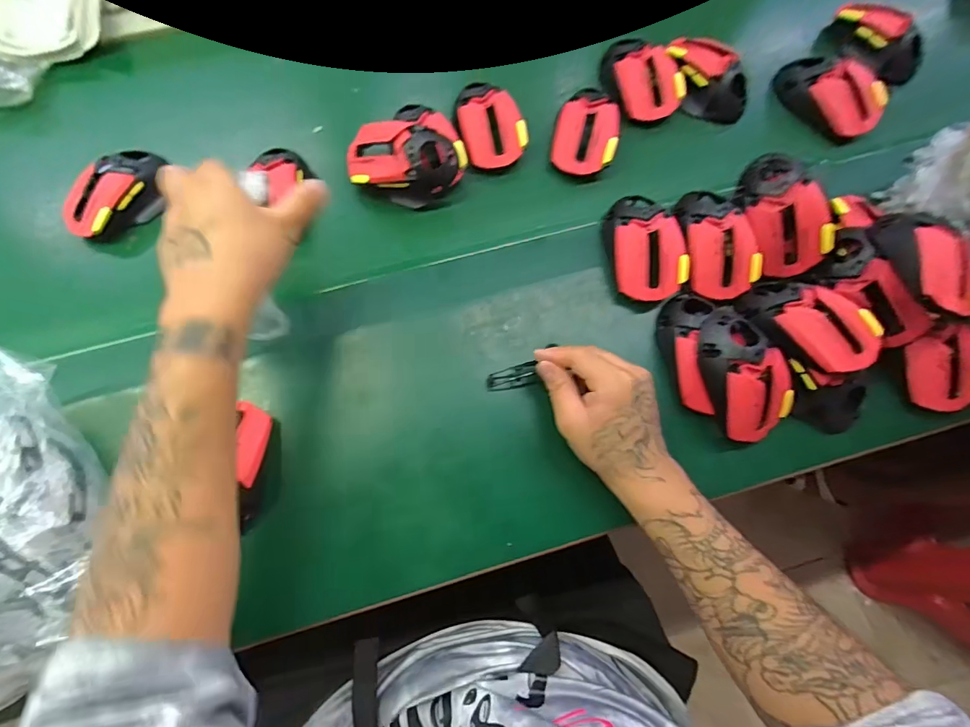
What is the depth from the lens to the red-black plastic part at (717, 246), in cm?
46.3
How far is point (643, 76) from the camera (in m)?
0.50
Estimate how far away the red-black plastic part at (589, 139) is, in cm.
50.5
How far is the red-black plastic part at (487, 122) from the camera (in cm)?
50.7
